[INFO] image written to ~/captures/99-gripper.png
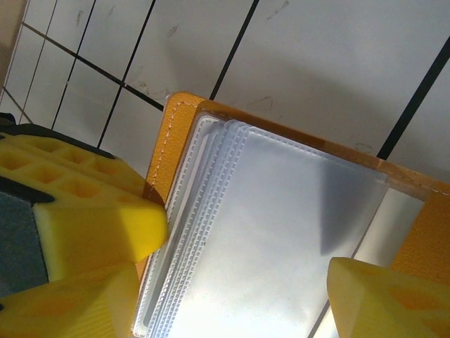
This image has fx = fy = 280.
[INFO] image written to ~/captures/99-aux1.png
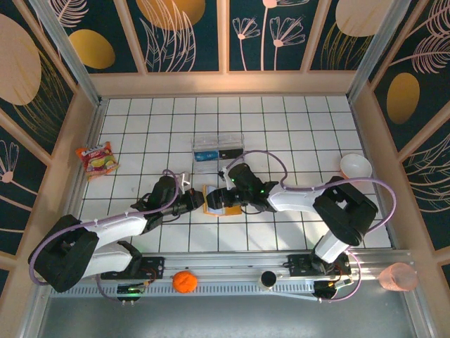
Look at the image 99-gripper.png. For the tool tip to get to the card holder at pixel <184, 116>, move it two centimetres to the left, five centimetres up and two centimetres forward.
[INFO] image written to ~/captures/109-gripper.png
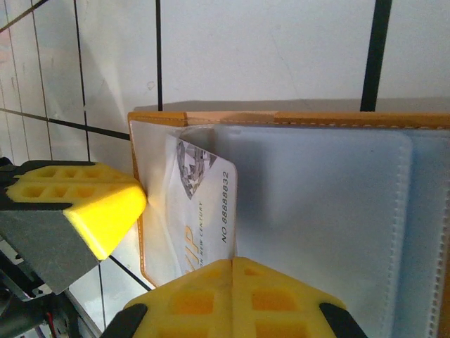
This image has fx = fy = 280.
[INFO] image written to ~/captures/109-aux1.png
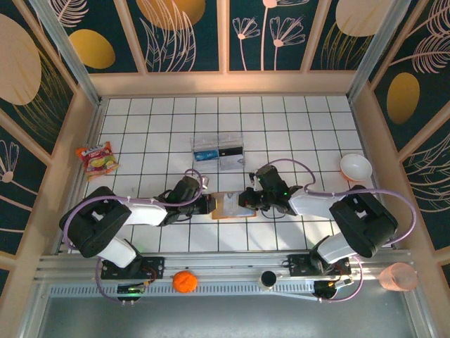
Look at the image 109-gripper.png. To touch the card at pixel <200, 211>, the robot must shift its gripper one centimetre to the left, one centimetre up and two centimetres forward.
